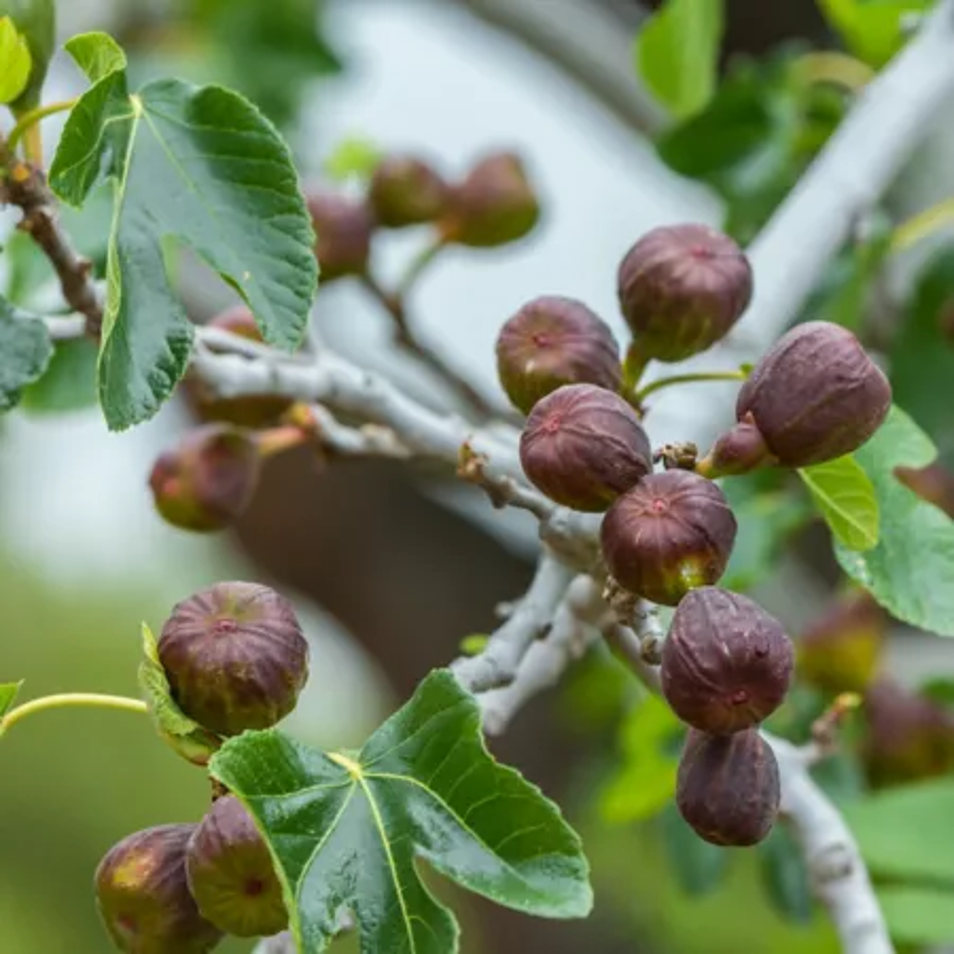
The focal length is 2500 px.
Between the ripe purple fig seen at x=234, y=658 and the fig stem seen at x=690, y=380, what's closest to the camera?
ripe purple fig
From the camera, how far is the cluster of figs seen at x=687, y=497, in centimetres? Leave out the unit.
64.7
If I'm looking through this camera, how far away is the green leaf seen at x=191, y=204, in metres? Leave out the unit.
0.708
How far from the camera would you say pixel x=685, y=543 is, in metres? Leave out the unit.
0.638
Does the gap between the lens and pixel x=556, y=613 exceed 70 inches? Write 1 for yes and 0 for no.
0
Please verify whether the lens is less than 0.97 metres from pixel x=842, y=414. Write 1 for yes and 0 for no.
1
